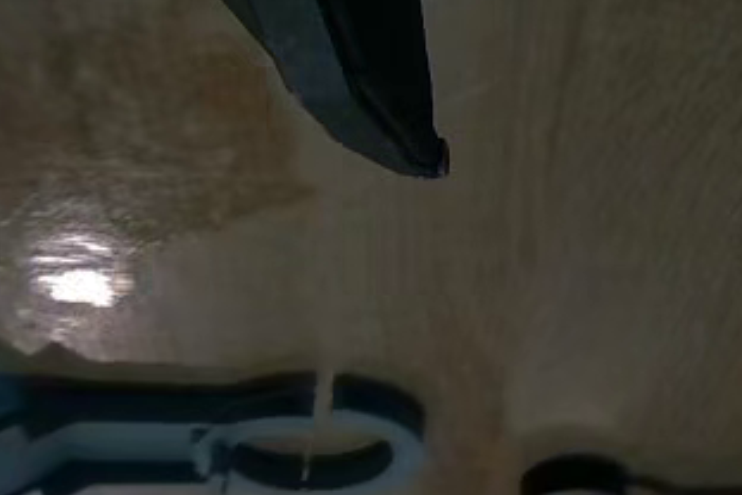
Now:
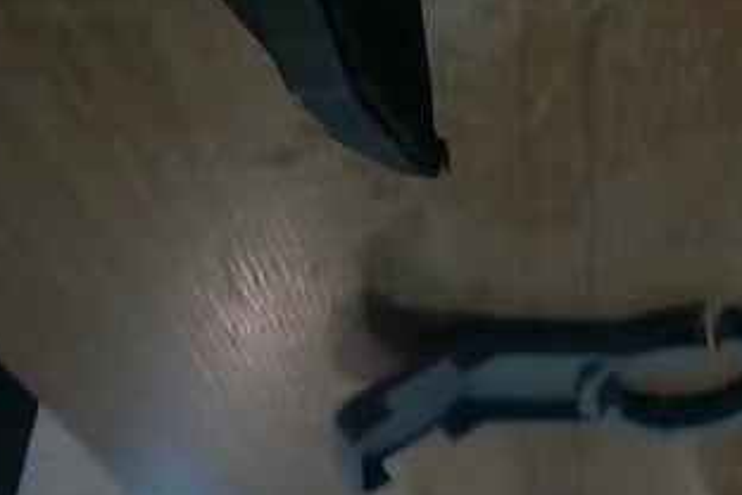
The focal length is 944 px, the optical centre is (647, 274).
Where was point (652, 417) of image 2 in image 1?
[284, 480]
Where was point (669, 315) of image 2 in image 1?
[276, 382]
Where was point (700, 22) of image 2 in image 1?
[200, 110]
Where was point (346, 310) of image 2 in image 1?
out of view
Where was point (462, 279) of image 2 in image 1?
[25, 344]
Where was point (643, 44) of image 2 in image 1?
[142, 127]
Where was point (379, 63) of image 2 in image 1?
on the gripper
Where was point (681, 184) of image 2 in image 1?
[241, 261]
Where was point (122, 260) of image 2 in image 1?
out of view
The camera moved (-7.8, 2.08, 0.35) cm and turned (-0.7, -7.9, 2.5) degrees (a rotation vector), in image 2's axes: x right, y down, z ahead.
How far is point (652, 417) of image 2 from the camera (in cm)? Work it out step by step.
Match in image 1: (284, 480)
Lens distortion: small
Without the rotation = (284, 480) rotated by (0.7, 7.9, -2.5) degrees = (436, 472)
Shift in x = 436 - 652 = -216 px
Pixels from centre = 436 - 647 = -211 px
Depth = (focal length × move right - pixels from centre × move ahead) / shift = (944 × (-7.8) - (-211) × 0.35) / (-216) = (-7363.2 - (-73.85)) / (-216) = -7289.35 / (-216) = 33.7 cm
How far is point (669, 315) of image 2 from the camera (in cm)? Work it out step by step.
Match in image 1: (276, 382)
Lens distortion: small
Without the rotation = (276, 382) rotated by (0.7, 7.9, -2.5) degrees = (424, 379)
Shift in x = 424 - 669 = -245 px
Pixels from centre = 424 - 647 = -223 px
Depth = (focal length × move right - pixels from centre × move ahead) / shift = (944 × (-7.8) - (-223) × 0.35) / (-245) = (-7363.2 - (-78.05)) / (-245) = -7285.15 / (-245) = 29.7 cm
